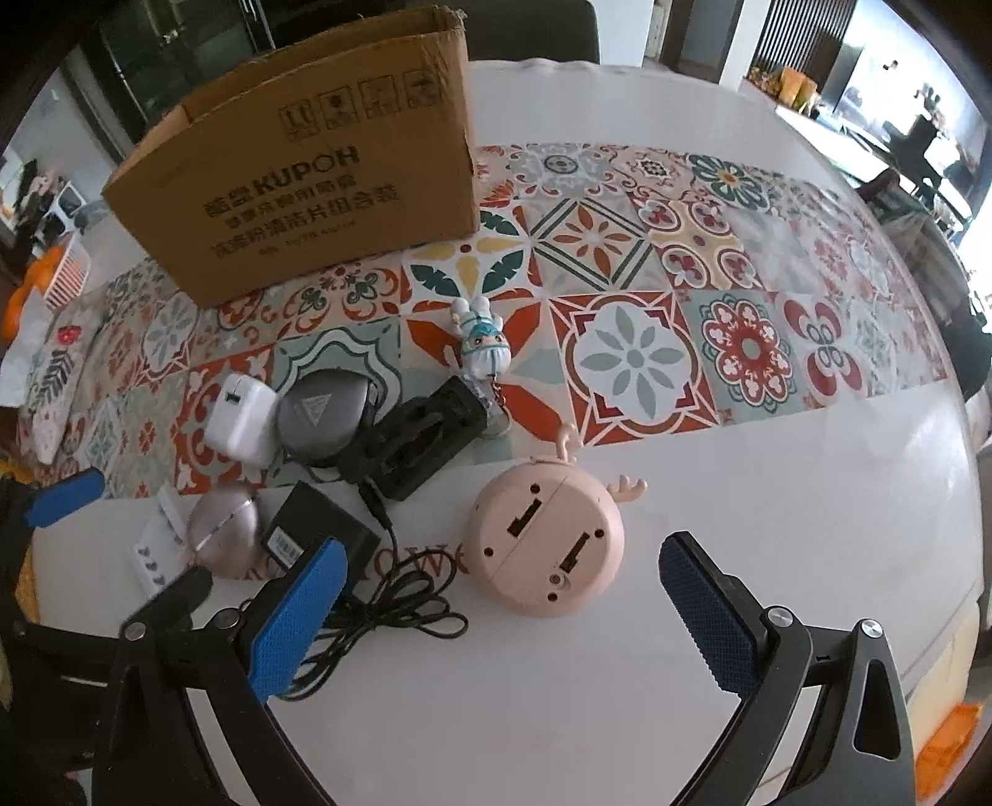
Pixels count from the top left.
### Looking at the picture, what's the actual width of the small figurine at (487, 354), in centimetres? Round it.
2 cm.

### For the small figurine at (487, 354) and the pink round gadget, whose distance to the camera is larger?
The small figurine.

### The pink round gadget at (545, 530) from the small figurine at (487, 354), distance, in centimetres? Round it.
9 cm.

